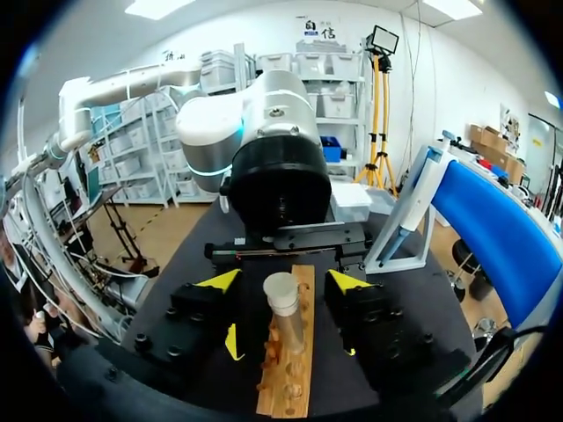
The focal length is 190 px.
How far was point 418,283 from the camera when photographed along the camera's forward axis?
297mm

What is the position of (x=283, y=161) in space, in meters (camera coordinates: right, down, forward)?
(-0.001, -0.023, 0.096)

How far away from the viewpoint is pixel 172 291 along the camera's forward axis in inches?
12.88

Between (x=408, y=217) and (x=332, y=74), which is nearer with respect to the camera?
(x=408, y=217)

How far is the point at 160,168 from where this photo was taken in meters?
2.21

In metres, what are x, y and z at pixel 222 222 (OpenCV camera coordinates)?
(-0.198, 0.053, 0.557)

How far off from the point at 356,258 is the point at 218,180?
0.805 ft

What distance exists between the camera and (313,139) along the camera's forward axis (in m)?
0.18

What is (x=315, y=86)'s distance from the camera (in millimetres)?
1679

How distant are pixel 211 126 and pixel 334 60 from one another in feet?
5.53

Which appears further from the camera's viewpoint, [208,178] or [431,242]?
[431,242]

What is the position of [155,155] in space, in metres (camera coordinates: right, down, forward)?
(-1.909, -0.744, 2.164)

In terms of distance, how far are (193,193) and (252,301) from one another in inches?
87.68

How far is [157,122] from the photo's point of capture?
170.5 centimetres

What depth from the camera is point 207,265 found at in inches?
15.78

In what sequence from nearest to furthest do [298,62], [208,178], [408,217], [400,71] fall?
[408,217] < [208,178] < [298,62] < [400,71]

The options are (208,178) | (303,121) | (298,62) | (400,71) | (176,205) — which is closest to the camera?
(303,121)

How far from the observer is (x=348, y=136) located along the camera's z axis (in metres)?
2.08

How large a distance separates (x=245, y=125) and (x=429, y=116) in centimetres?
277.5

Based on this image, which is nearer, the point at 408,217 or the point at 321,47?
the point at 408,217

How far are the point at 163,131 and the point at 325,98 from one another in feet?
6.76

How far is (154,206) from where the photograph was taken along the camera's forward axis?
2.36 metres

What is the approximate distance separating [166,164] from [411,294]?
253.7cm
